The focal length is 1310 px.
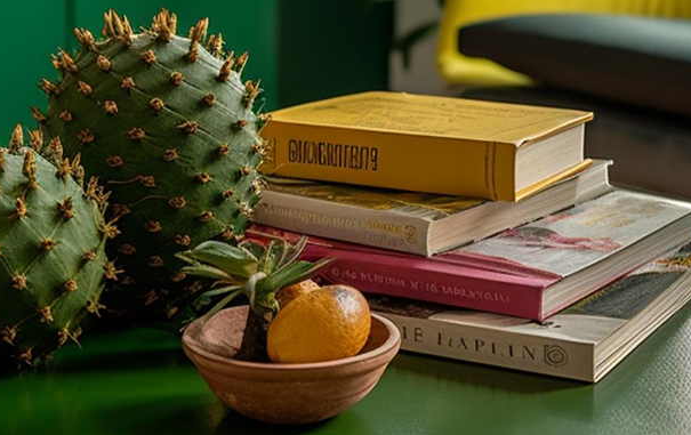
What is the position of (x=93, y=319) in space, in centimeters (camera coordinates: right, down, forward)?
(-19, 8, 97)

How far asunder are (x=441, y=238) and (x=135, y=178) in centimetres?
22

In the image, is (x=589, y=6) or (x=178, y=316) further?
(x=589, y=6)

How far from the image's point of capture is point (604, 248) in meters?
0.96

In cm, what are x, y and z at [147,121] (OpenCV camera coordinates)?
(-14, -7, 92)

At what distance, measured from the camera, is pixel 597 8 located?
8.59ft

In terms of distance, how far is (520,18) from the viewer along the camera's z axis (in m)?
2.26

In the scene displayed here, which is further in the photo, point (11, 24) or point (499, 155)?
point (11, 24)

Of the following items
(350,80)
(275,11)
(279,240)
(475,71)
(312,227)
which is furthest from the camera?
(350,80)

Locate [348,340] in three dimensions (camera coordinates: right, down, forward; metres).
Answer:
(0.00, 0.07, 0.75)

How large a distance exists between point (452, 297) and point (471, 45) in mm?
1446

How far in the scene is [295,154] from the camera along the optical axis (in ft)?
3.42

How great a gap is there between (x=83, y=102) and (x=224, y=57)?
130 millimetres

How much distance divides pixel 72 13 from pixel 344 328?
84.9 inches

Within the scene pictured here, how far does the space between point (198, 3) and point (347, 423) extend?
231 centimetres

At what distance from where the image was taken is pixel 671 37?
203 centimetres

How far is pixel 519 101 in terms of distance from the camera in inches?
87.1

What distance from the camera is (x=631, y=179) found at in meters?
2.05

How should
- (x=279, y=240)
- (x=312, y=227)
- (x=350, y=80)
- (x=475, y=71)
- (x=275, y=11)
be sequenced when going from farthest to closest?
1. (x=350, y=80)
2. (x=275, y=11)
3. (x=475, y=71)
4. (x=312, y=227)
5. (x=279, y=240)

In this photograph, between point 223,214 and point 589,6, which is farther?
point 589,6

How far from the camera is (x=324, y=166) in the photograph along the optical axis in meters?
1.03

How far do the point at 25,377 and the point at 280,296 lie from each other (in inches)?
7.5

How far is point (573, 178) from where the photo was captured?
108 centimetres
